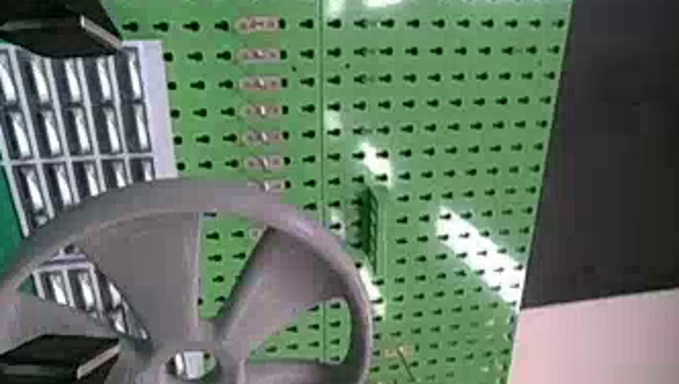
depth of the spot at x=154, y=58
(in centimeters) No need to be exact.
69
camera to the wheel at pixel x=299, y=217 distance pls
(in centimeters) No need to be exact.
30
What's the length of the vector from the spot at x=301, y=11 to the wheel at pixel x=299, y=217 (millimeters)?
583
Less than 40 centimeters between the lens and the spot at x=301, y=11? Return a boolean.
false
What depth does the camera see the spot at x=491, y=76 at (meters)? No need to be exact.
0.89
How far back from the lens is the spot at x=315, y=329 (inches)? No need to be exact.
40
